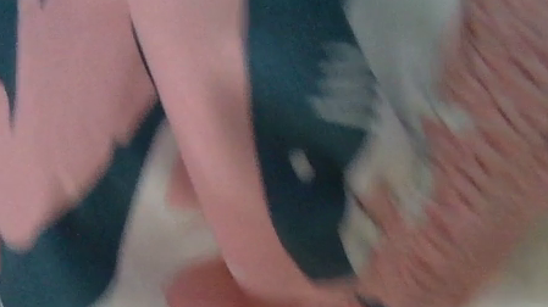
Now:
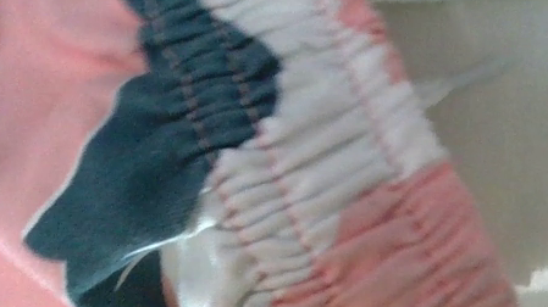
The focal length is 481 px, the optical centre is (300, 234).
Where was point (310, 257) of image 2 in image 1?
out of view
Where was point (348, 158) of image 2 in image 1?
out of view
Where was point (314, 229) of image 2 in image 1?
out of view
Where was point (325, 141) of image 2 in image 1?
out of view
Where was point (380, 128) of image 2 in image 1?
out of view
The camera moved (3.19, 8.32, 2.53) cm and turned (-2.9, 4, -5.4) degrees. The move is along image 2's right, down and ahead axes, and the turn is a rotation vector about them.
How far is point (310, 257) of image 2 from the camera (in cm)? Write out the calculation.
In image 1: out of view, so can't triangulate
Depth ~ 7.1 cm
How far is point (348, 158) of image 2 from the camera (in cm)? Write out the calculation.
In image 1: out of view, so can't triangulate
Depth ~ 7.1 cm
